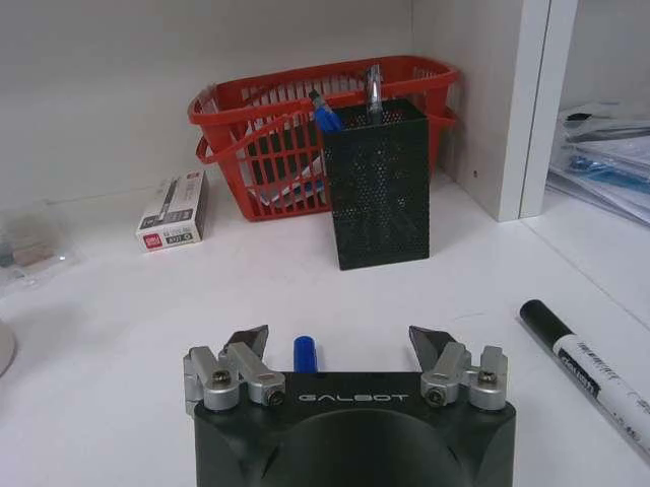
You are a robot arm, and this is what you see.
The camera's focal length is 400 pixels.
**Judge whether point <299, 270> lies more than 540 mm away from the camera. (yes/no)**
no

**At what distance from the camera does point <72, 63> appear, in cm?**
45.5

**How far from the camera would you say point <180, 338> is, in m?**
0.275

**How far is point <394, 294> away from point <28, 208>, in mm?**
490

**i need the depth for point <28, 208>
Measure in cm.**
50.7

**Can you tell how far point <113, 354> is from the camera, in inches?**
10.6

